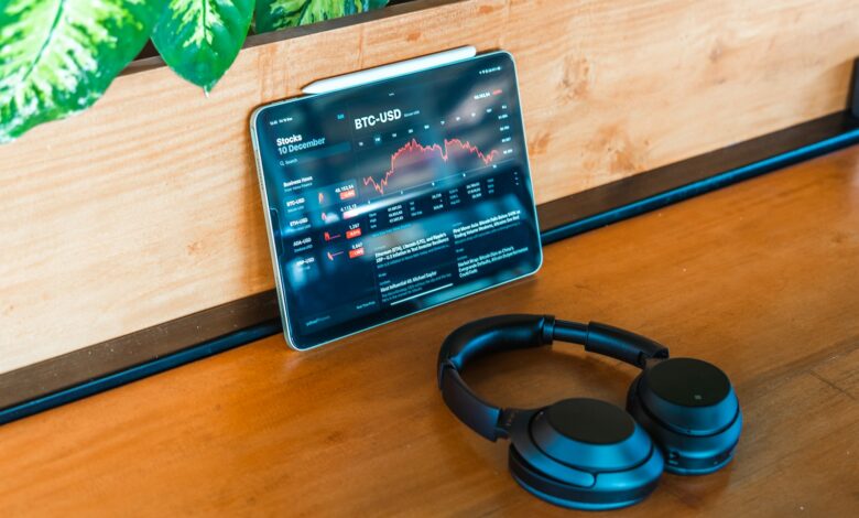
depth to the tablet at column 394, row 195: 111 cm.
camera-nearest of the white stylus at column 390, row 69 and the headphones at column 597, row 428: The headphones.
distance from camera to the headphone headband at column 524, row 338: 107 cm.
